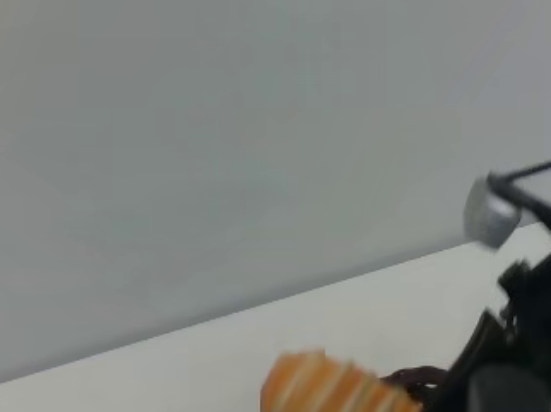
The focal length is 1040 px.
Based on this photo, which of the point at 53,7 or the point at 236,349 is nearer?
the point at 53,7

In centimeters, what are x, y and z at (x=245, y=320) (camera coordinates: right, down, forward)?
(-2.9, 11.2, 101.7)

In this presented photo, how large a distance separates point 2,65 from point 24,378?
30.1 centimetres

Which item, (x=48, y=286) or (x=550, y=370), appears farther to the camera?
(x=48, y=286)

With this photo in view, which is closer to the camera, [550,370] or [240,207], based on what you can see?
[550,370]

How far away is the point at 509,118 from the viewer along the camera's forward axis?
1.075 meters

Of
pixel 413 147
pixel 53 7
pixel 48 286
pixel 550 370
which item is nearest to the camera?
pixel 550 370

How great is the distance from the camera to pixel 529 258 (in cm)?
111.4

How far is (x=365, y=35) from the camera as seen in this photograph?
0.928m

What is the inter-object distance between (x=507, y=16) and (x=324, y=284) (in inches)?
12.81

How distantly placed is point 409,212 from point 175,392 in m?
0.317

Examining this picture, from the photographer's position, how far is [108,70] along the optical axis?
0.830 metres

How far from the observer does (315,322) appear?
1014 mm

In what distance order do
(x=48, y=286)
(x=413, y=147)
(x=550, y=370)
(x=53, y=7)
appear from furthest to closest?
(x=413, y=147), (x=48, y=286), (x=53, y=7), (x=550, y=370)

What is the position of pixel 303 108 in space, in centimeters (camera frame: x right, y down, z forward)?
(2.5, -8.8, 94.2)

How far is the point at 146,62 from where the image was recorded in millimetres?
840

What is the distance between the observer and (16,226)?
0.867m

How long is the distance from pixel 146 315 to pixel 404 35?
353mm

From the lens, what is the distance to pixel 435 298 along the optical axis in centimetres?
105.2

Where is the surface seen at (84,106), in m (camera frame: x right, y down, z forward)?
(-0.151, -0.079, 0.837)

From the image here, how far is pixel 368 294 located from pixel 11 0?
18.58 inches

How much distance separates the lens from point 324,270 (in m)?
1.067

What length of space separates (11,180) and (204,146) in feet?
0.547
